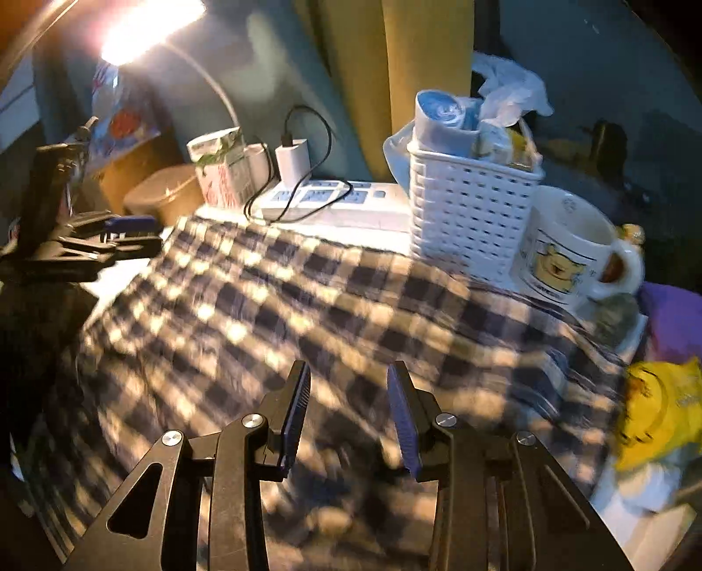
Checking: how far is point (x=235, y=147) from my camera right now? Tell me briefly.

Around 0.284 meters.

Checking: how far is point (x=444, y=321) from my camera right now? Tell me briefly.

Around 0.180 meters.

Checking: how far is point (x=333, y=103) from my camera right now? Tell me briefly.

Around 0.227 meters.

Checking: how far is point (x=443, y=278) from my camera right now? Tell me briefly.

Around 0.192 meters.

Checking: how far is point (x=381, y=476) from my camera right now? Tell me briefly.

Around 0.126 meters.

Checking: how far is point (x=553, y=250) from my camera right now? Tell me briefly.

Around 0.164 meters.

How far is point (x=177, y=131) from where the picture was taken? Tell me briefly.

I'd say 0.355 meters.

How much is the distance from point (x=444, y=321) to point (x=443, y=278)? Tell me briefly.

~0.033 meters

